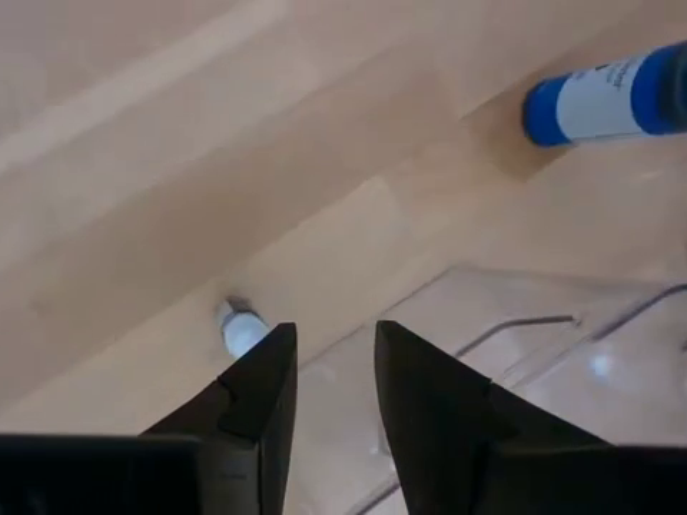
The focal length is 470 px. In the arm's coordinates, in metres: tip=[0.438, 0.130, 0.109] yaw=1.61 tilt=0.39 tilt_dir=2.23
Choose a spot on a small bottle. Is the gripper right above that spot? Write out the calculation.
Small bottle: pixel (657, 93)
Where the gripper would land: (219, 271)
Error right in the image ≈ 0.170 m
Error up in the image ≈ 0.078 m
Image right, in the arm's axes = (cos(yaw), sin(yaw)) = (cos(1.61), sin(1.61)) = (-0.039, 0.999)
Image up, in the arm's axes = (-sin(yaw), cos(yaw)) = (-0.999, -0.039)
Move = error right * image right + error up * image up = 0.170 * (-0.039, 0.999) + 0.078 * (-0.999, -0.039) = (-0.085, 0.167) m
New position = tip + move = (0.438, 0.130) + (-0.085, 0.167) = (0.353, 0.297) m
Length of the move = sqrt((-0.085)^2 + 0.167^2) = 0.187 m
Lined up (within 0.02 m)? 0.187 >= 0.02, so no
